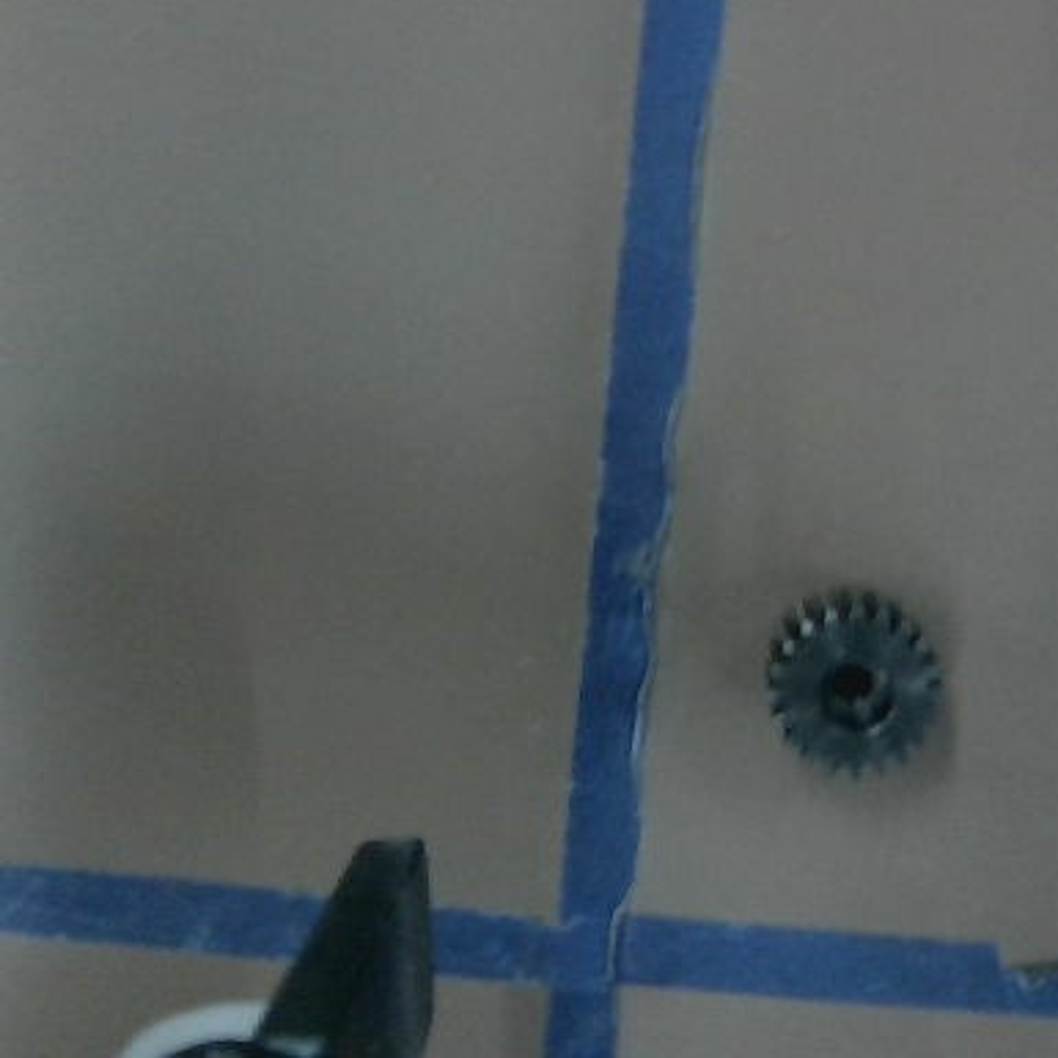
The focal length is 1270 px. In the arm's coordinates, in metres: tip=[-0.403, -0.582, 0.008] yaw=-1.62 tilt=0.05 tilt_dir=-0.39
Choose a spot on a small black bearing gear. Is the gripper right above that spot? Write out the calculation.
Small black bearing gear: pixel (853, 674)
Spot straight below the gripper: (803, 827)
Offset right in the image ≈ 0.006 m
Offset up in the image ≈ 0.022 m
Image right, in the arm's axes = (cos(yaw), sin(yaw)) = (cos(-1.62), sin(-1.62)) = (-0.049, -0.999)
Image up, in the arm's axes = (-sin(yaw), cos(yaw)) = (0.999, -0.049)
Move = offset right * image right + offset up * image up = 0.006 * (-0.049, -0.999) + 0.022 * (0.999, -0.049) = (0.022, -0.007) m
Goal = tip + move = (-0.403, -0.582) + (0.022, -0.007) = (-0.381, -0.589) m
Length of the move = sqrt(0.022^2 + (-0.007)^2) = 0.023 m
Lined up (within 0.02 m)? 0.023 >= 0.02, so no
